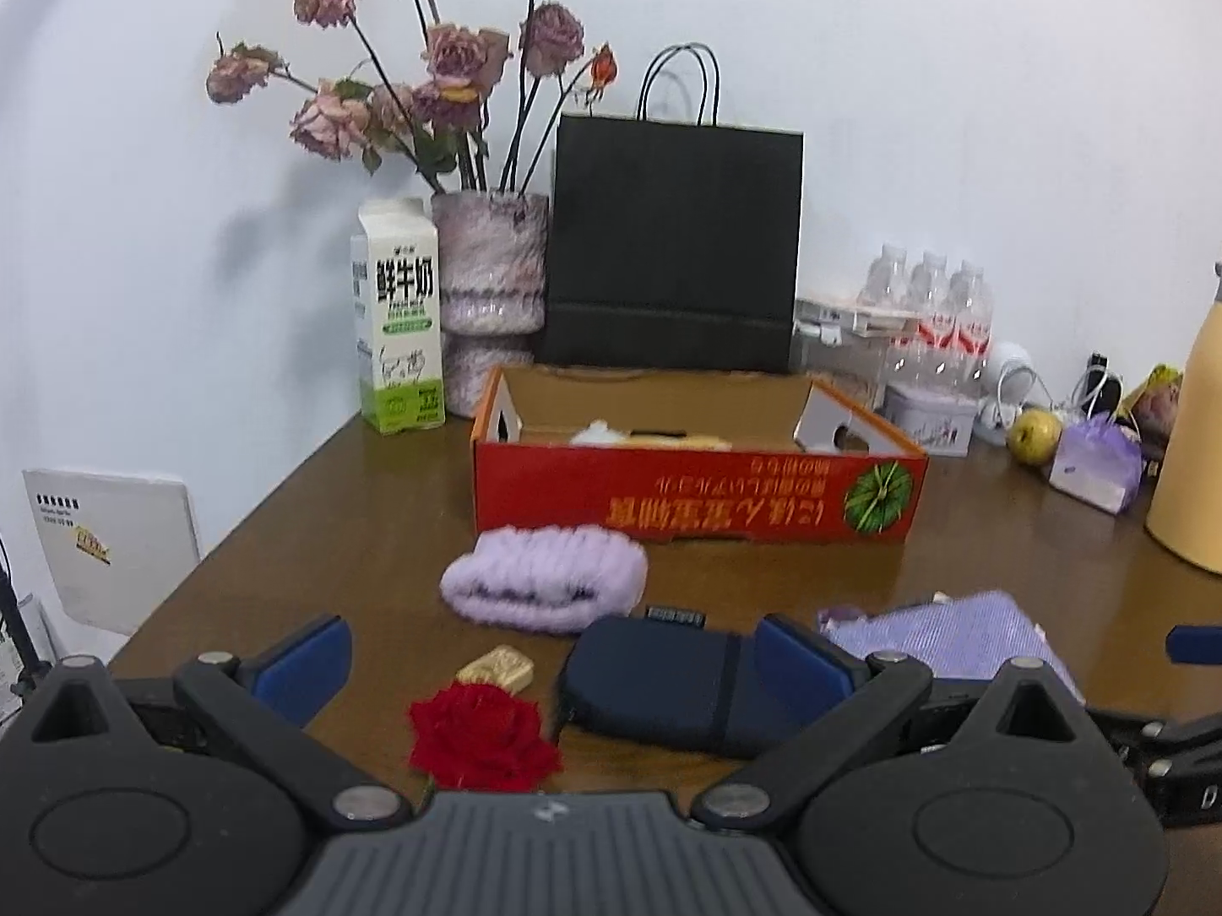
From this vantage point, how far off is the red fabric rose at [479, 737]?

21.5 cm.

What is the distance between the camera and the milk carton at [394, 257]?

56.4 cm.

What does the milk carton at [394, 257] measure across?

8.3 cm.

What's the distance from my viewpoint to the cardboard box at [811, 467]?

39.9 cm.

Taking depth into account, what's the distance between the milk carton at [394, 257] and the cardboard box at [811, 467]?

41.4 cm.

